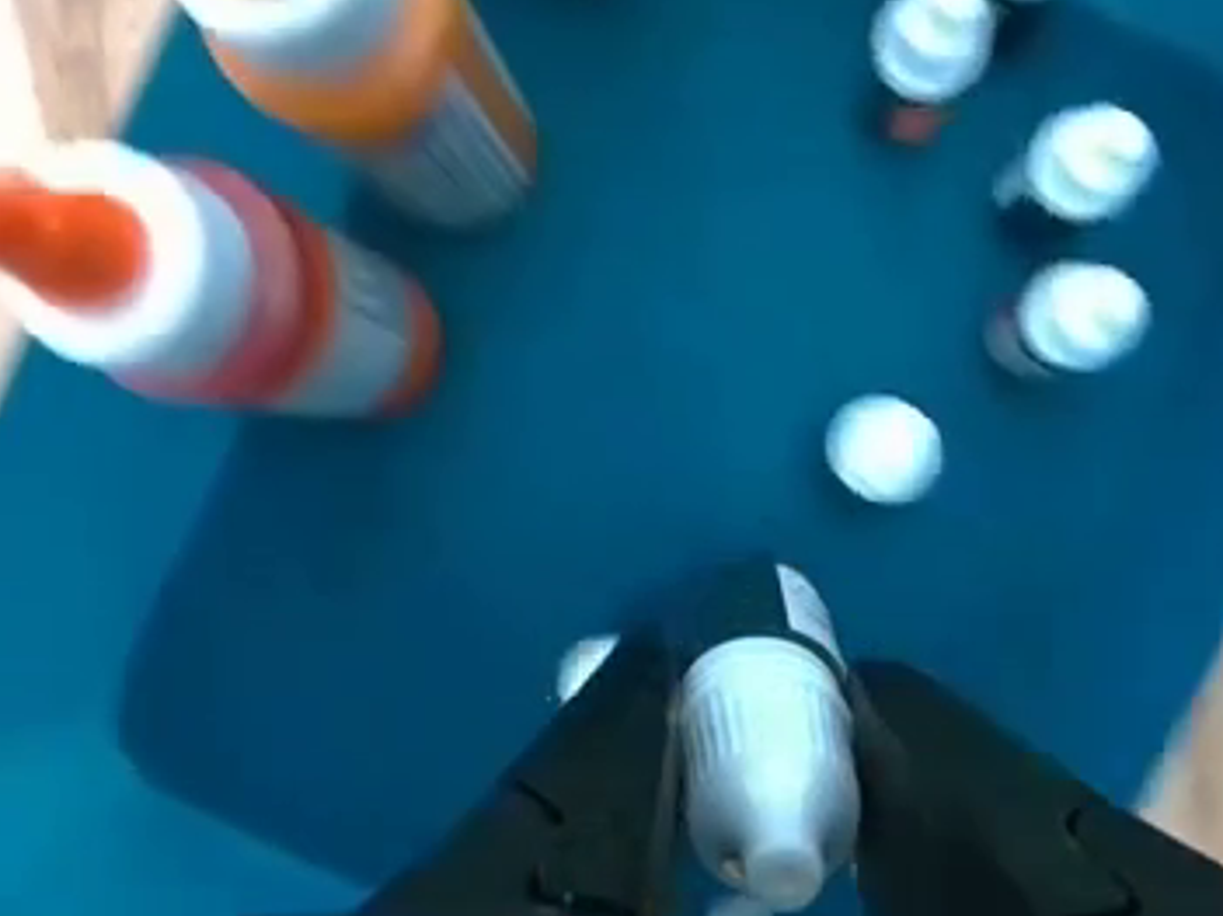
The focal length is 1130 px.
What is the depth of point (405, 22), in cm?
15.2
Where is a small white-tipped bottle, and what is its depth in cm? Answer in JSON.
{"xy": [1067, 329], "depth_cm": 19.5}
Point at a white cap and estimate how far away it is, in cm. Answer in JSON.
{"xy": [935, 19], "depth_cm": 19.0}
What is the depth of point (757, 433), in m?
0.234
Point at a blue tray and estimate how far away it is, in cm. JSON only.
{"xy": [249, 614], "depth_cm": 24.0}
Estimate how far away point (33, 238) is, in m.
0.123
